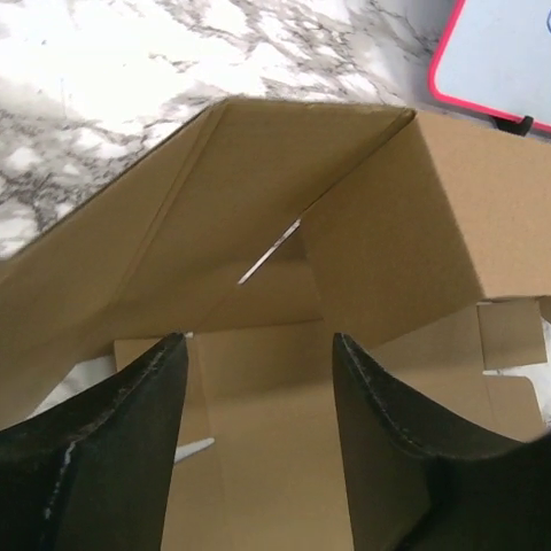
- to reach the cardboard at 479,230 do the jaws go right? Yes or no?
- yes
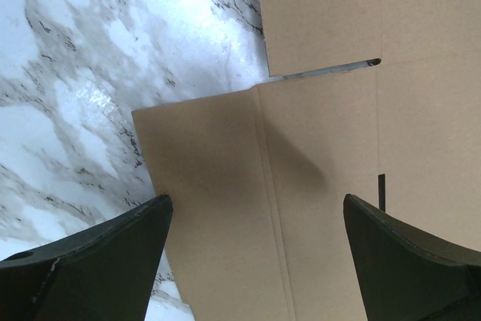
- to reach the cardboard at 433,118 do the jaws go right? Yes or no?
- yes
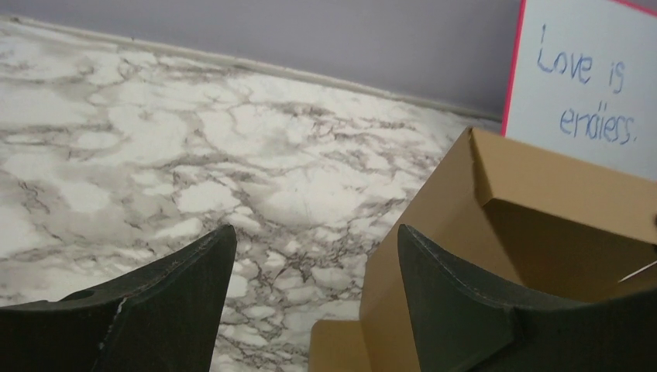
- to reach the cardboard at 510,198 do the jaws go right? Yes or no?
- yes
